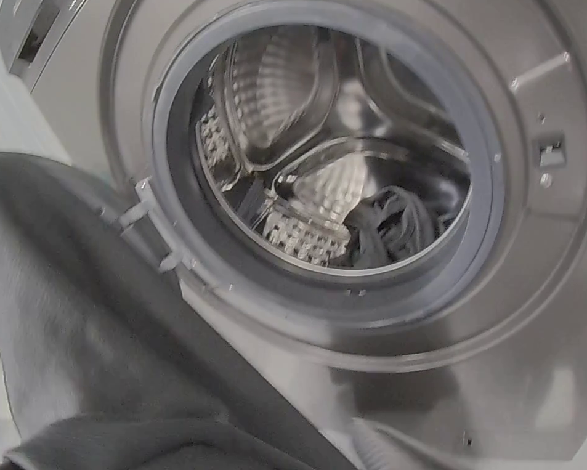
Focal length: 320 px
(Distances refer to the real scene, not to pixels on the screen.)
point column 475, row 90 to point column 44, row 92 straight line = 43.9 cm
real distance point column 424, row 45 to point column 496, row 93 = 5.2 cm
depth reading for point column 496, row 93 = 17.9 cm
